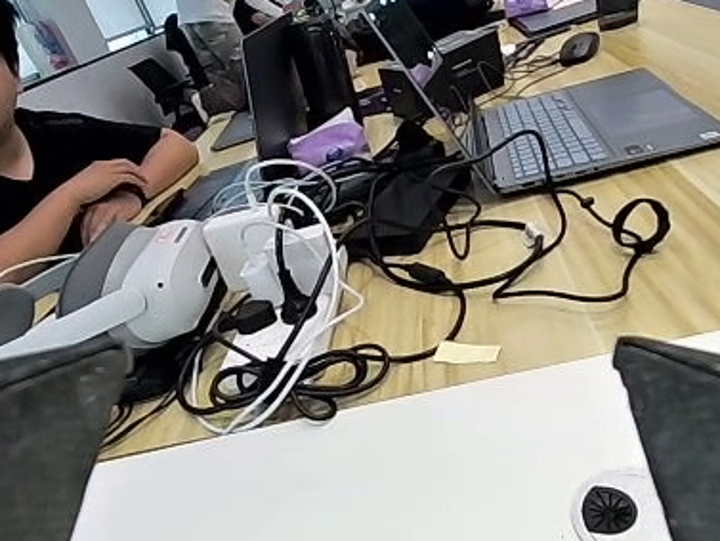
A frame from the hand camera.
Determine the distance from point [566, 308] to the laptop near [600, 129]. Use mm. ~357 millimetres
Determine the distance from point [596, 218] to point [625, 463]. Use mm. ~284 millimetres
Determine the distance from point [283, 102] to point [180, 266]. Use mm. ~500 millimetres
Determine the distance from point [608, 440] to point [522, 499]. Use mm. ~63 millimetres
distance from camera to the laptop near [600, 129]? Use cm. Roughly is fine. The camera is 72 centimetres from the laptop near [600, 129].
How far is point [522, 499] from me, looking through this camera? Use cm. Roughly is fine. Maybe 31 centimetres.
